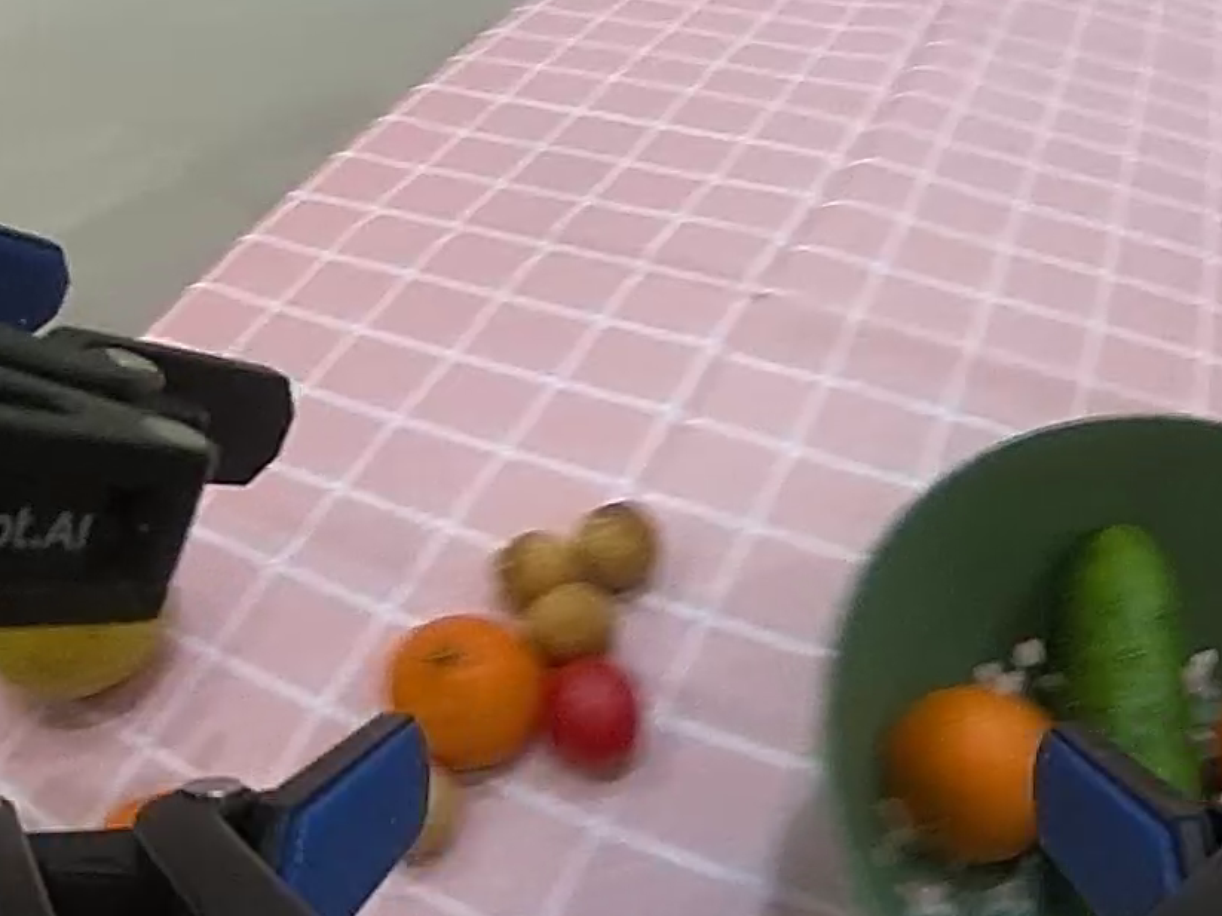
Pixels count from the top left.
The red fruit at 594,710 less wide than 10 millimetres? Nope
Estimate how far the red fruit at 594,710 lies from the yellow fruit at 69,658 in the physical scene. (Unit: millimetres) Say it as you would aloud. One hundred fifty-nine millimetres
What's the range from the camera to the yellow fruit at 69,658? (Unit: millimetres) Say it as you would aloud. Two hundred eighty-two millimetres
